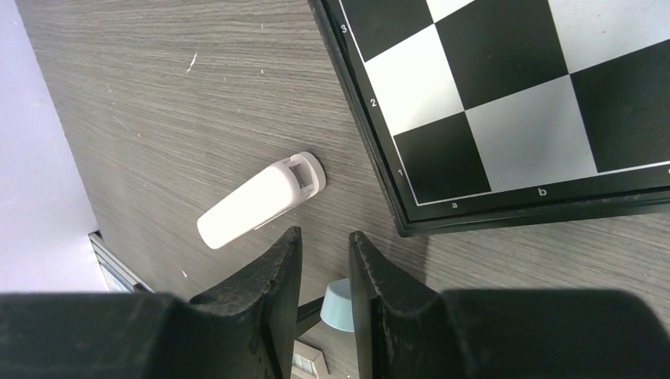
**Question:** For alignment with the chessboard at (508,91), what lateral step should the arm take?
**Answer:** right 2.6 inches

**Question:** How far in the gripper's pointing direction does the chessboard at (508,91) lie beyond the fingertips?
**Answer:** 0.9 inches

